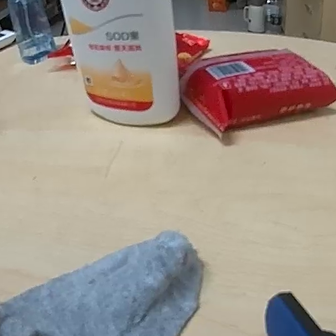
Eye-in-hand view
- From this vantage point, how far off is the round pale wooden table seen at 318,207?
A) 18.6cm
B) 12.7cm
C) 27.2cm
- A
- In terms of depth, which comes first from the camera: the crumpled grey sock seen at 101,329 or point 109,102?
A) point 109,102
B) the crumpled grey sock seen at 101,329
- B
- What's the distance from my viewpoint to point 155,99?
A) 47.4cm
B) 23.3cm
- B
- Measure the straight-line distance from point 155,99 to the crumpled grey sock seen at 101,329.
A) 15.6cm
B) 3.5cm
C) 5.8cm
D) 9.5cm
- A
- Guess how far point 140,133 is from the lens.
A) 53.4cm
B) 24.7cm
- B
